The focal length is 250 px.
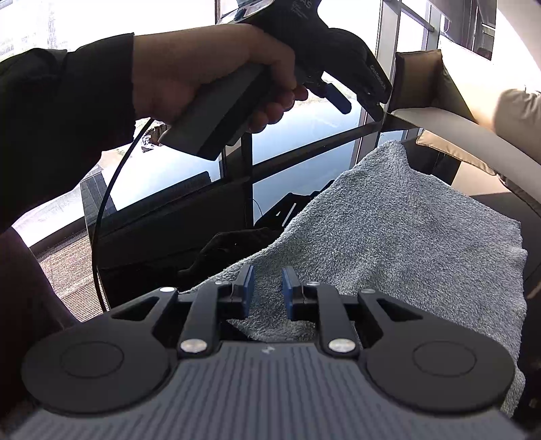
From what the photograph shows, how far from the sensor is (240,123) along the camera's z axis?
16.1 cm

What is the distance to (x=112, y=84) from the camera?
0.361 feet

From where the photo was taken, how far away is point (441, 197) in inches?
10.60

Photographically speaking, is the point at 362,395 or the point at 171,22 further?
the point at 171,22

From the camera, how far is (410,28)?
1.895m

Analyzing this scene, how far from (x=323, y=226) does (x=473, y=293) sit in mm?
151

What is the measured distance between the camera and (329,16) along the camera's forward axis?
133.9cm

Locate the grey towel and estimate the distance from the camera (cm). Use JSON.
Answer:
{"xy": [389, 230], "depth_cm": 21.6}

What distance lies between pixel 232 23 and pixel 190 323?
16.8cm

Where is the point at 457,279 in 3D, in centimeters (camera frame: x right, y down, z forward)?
(16.1, 5.3, 16.7)

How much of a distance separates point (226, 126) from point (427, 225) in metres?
0.214

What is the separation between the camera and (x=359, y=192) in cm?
25.9

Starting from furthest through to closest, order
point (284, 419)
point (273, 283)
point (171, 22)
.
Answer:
point (171, 22)
point (273, 283)
point (284, 419)

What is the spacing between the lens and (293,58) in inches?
5.75

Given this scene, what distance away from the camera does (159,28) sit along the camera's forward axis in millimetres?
806

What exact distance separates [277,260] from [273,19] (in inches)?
6.52

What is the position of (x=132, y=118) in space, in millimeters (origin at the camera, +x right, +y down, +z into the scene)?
(-87, -61, 132)

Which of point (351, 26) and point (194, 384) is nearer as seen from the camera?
point (194, 384)
